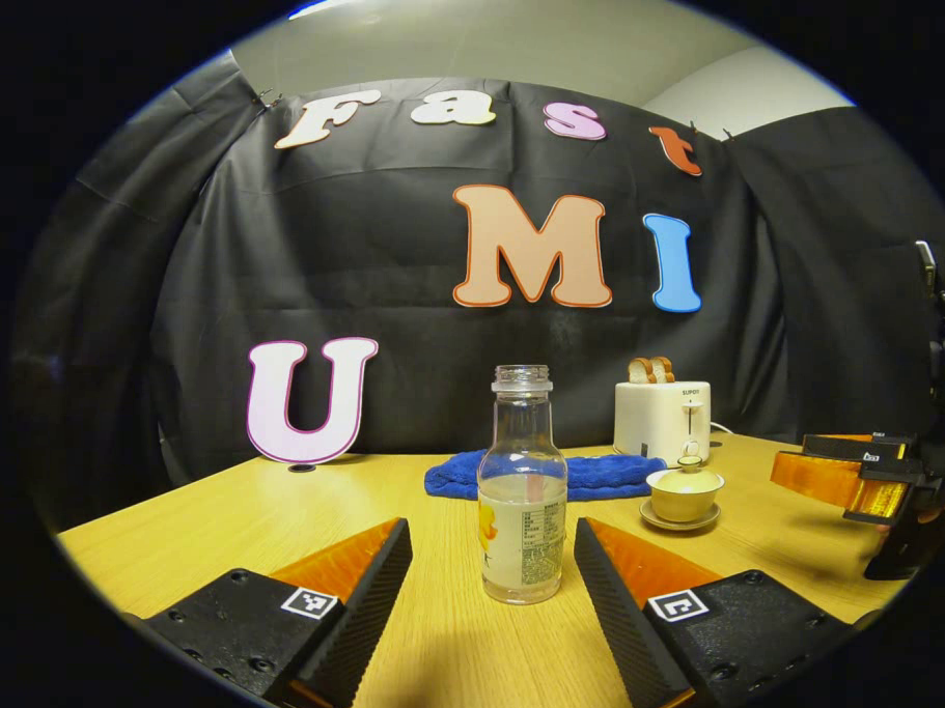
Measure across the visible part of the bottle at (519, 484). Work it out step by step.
Actual size ≈ 5.4 cm
Endpoints: (477, 484), (566, 484)
Apparent size = 566 - 477 = 89 px
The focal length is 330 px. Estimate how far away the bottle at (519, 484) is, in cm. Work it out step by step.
Distance from the camera = focal length * actual size / apparent size = 330 * 5.4 / 89 = 20.0 cm
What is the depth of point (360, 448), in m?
0.656
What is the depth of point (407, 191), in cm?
62.4
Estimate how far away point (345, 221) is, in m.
0.613
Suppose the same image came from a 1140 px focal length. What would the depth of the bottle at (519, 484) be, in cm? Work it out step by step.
Distance from the camera = focal length * actual size / apparent size = 1140 * 5.4 / 89 = 69.2 cm
